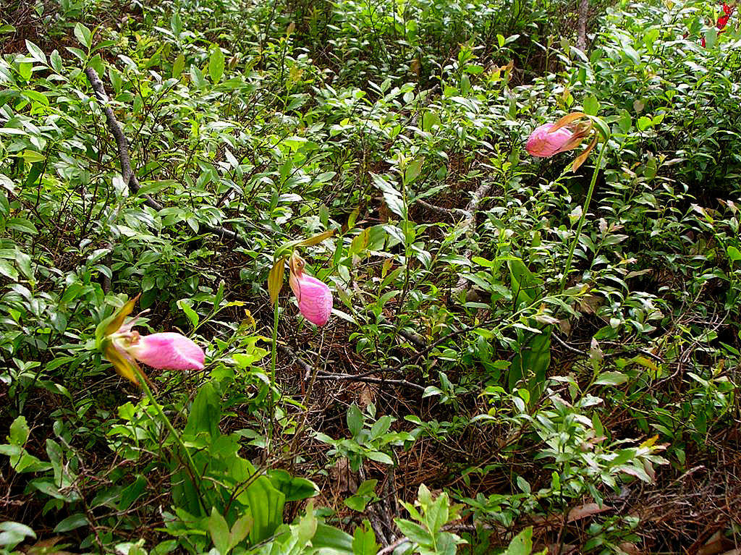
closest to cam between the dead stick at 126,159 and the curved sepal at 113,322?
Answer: I'd say the curved sepal.
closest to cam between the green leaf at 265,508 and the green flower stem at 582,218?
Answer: I'd say the green leaf.
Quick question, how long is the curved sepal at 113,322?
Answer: Around 2.1in, longest side.
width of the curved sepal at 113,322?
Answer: 0.5in wide.
